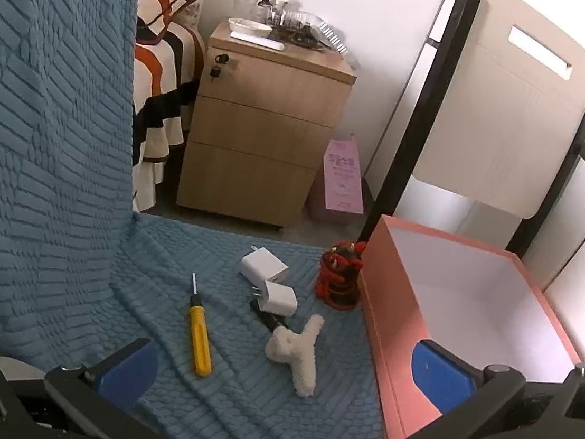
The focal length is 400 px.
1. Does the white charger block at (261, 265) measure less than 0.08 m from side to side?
yep
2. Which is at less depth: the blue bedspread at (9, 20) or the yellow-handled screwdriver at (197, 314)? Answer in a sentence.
It looks like the blue bedspread is nearer.
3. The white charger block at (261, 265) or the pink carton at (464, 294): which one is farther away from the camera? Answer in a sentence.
My answer is the pink carton.
